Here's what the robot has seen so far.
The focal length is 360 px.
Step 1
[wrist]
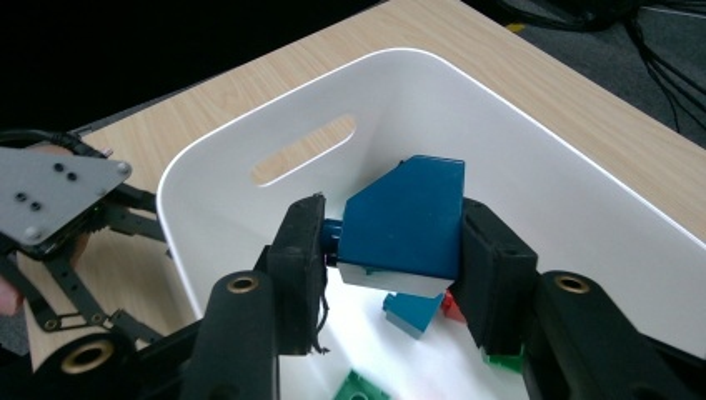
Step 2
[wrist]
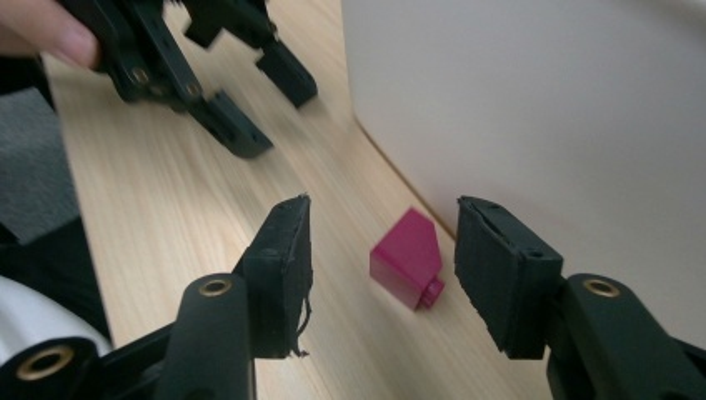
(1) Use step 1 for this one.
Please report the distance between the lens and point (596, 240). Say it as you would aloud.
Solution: Nineteen centimetres.
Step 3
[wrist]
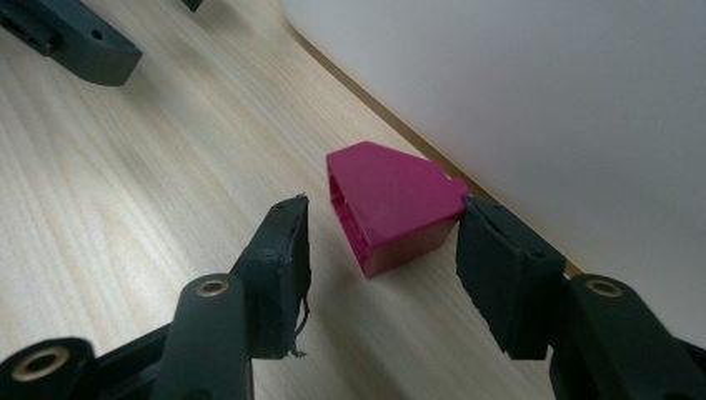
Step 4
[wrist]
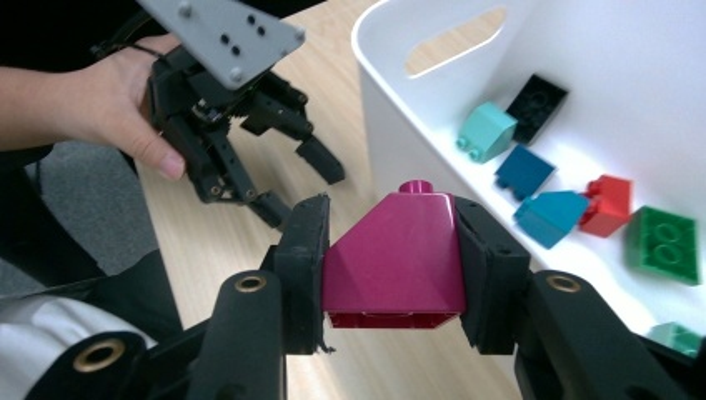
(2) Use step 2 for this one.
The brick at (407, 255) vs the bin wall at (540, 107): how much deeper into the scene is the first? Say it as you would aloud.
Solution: Six centimetres.
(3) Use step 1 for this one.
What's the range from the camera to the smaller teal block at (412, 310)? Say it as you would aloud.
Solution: Twenty-five centimetres.
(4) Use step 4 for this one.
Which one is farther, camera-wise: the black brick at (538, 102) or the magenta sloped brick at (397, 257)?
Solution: The black brick.
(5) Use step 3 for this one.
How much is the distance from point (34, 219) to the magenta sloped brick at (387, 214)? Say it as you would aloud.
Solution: Thirteen centimetres.
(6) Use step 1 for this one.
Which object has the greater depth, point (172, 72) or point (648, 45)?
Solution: Point (648, 45).
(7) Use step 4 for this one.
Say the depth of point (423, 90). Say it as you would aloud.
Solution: Twenty-six centimetres.
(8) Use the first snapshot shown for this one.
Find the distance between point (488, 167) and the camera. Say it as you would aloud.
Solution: Twenty-three centimetres.
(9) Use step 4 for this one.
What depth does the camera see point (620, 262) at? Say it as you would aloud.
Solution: Twenty-five centimetres.
